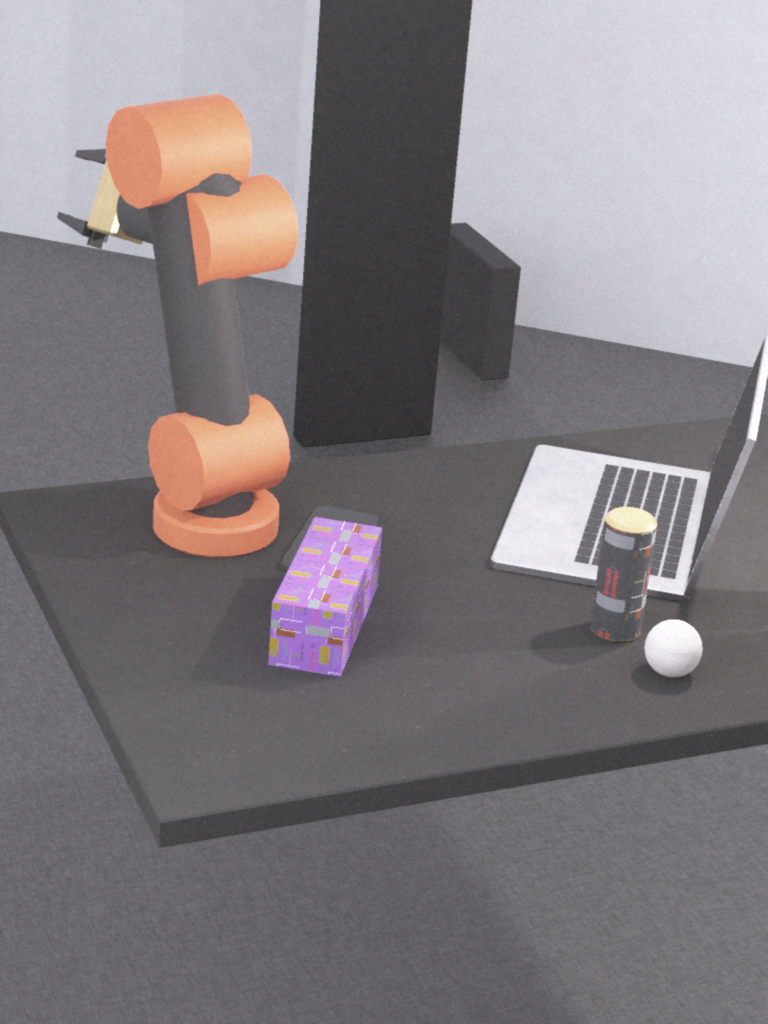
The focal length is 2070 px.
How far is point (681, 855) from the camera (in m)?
3.03
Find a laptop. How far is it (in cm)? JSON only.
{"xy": [598, 484], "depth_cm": 244.6}
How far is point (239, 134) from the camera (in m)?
2.16
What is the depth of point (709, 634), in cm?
217.0
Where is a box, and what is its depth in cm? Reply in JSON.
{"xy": [325, 597], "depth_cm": 202.8}
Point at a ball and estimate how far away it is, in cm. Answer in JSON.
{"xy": [673, 648], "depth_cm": 205.1}
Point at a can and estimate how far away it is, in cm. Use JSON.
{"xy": [623, 574], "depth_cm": 209.9}
